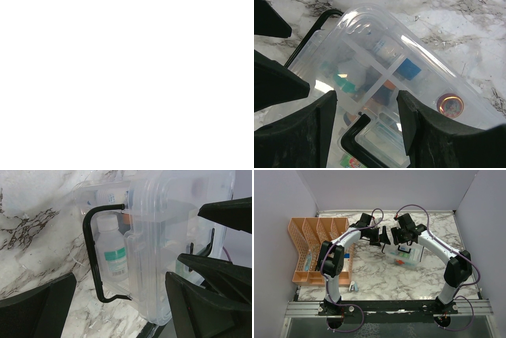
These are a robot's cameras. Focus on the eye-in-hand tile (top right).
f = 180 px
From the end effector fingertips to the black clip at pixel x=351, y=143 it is 0.05 m.
